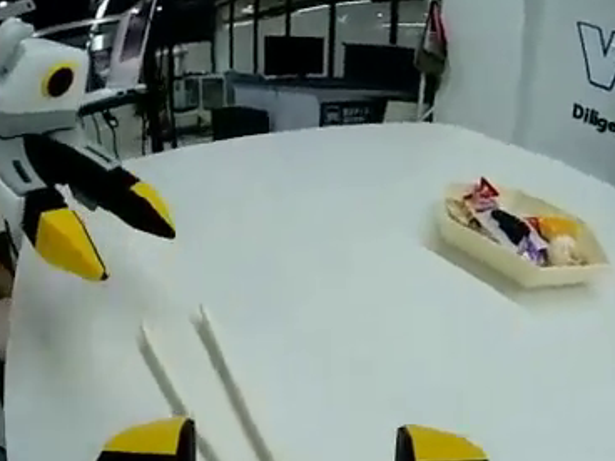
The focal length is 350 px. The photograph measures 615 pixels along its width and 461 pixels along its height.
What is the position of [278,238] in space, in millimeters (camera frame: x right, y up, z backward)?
(-27, -7, -333)

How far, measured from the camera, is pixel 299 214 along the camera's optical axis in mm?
383

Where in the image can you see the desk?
(604,401)

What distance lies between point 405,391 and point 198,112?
14.034 ft

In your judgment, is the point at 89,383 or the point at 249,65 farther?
the point at 249,65

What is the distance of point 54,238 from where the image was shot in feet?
0.453

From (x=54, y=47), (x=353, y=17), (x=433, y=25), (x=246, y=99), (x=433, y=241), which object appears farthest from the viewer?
(x=353, y=17)

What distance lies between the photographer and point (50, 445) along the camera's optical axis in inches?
4.82

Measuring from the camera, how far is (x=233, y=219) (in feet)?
1.198

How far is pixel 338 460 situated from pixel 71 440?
140mm

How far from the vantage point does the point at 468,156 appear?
70.6 centimetres

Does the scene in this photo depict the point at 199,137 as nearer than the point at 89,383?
No

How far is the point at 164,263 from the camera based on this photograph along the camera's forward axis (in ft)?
0.941

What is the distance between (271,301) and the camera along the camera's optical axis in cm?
24.6

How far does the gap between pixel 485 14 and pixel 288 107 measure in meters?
1.658

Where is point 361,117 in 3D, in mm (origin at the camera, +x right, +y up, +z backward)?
(389, 807, -2408)

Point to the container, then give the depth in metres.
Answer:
(520, 243), 0.291 metres

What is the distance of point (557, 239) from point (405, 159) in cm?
36.4

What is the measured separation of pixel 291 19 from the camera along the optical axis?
4.258 m
